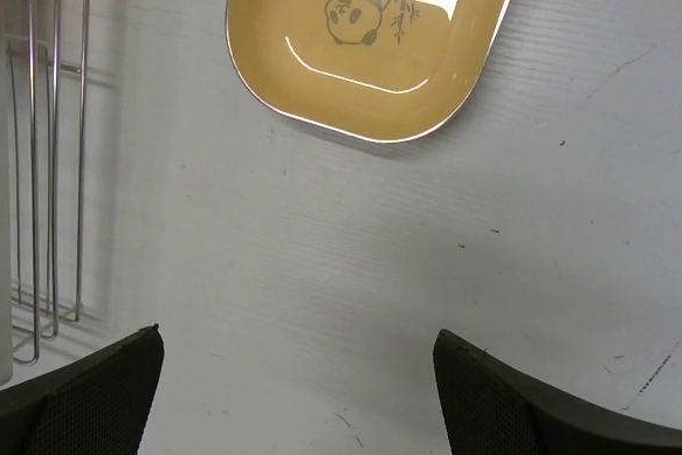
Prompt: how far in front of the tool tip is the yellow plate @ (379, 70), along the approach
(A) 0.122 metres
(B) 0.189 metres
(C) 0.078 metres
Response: (B) 0.189 metres

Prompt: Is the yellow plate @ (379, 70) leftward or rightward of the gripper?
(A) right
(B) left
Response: (A) right

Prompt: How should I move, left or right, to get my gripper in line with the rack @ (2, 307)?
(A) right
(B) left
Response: (B) left

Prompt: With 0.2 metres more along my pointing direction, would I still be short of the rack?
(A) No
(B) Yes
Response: (A) No

